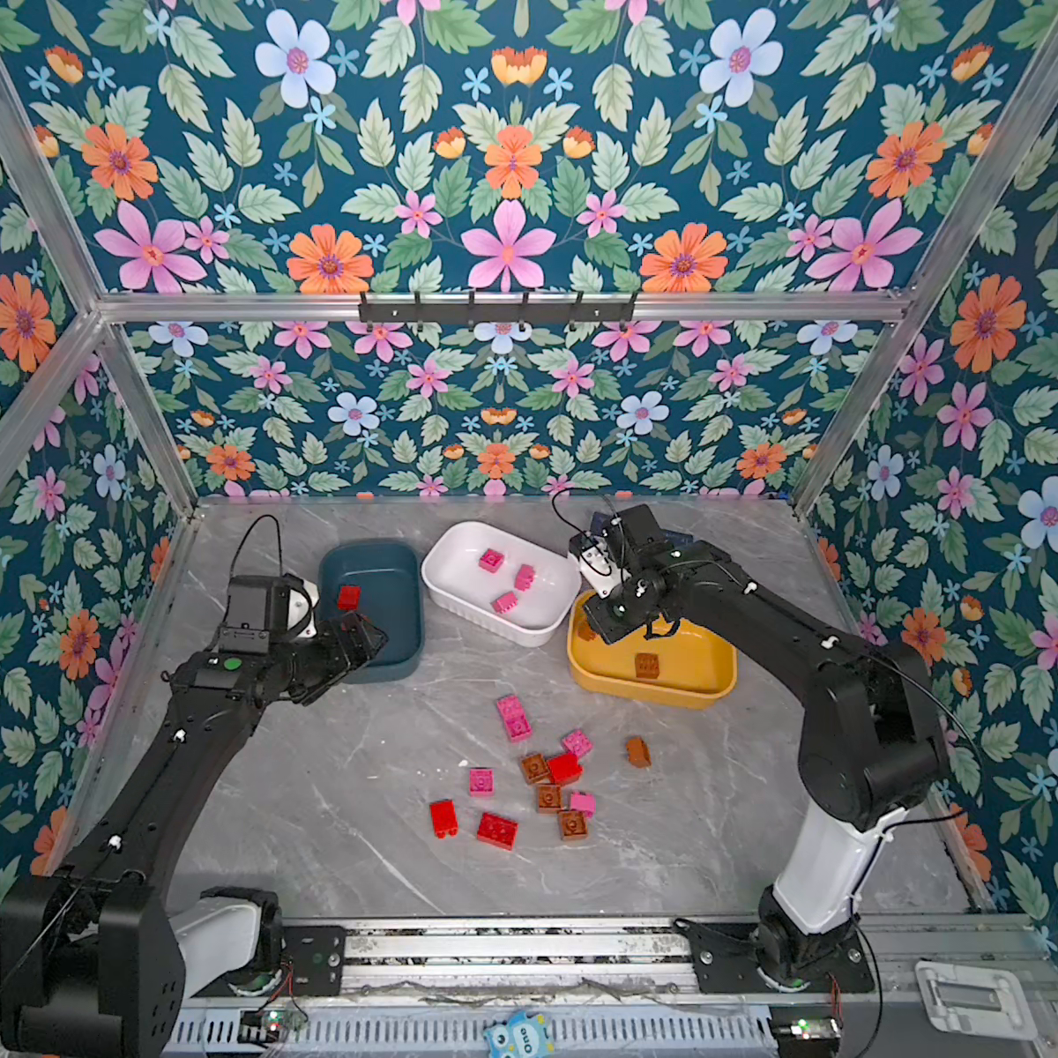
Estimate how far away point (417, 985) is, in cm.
74.0
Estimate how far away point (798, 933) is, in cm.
64.3
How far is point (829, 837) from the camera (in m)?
0.562
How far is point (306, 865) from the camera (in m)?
0.825
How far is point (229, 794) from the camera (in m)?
0.880
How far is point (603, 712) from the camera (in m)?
0.944
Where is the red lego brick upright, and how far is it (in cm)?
(443, 814), 85.4 cm
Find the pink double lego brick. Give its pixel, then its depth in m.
(517, 722), 0.925 m
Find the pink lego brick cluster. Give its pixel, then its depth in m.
(481, 780), 0.867 m
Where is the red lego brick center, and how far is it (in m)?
(564, 771), 0.879 m
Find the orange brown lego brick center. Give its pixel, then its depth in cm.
(535, 768), 88.7 cm
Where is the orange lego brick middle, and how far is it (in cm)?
(547, 799), 85.7 cm
